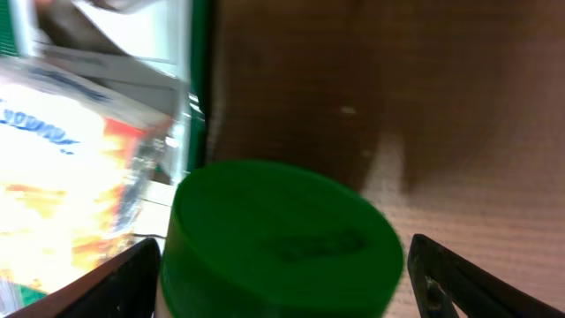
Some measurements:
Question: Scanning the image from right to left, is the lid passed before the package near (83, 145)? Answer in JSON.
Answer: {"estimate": "yes"}

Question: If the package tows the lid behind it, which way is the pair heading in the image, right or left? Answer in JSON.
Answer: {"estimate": "left"}

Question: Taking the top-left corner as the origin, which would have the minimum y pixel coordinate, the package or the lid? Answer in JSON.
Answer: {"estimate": "the package"}

